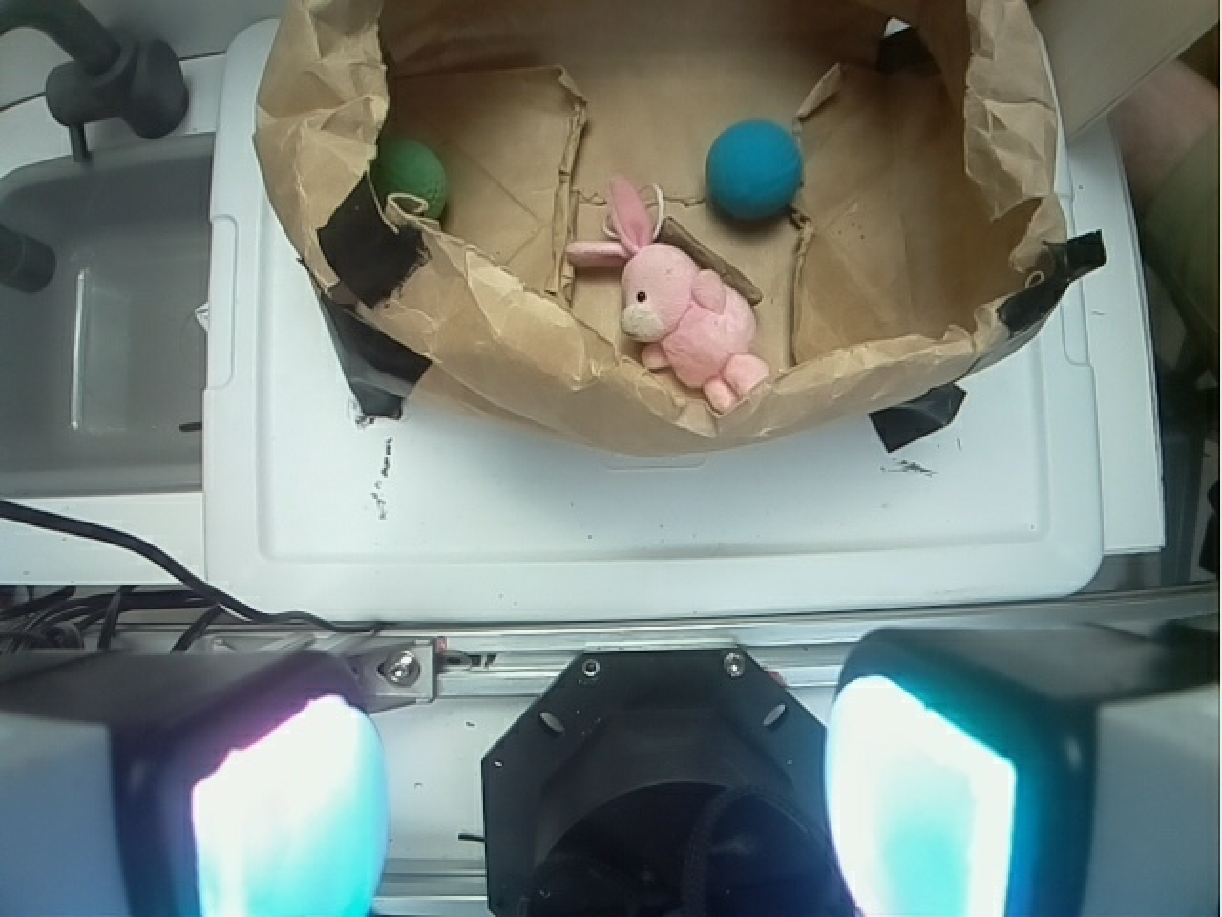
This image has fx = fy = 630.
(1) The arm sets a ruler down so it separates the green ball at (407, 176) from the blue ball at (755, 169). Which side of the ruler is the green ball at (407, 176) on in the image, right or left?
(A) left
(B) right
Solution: A
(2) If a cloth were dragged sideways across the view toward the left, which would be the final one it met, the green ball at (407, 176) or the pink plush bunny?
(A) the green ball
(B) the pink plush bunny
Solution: A
